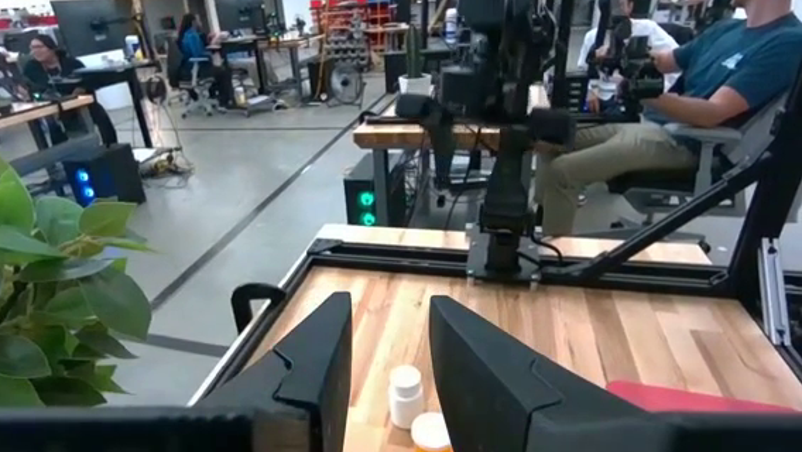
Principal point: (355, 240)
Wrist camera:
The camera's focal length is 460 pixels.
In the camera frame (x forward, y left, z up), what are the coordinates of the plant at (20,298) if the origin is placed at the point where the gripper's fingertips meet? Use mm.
94, 160, -7

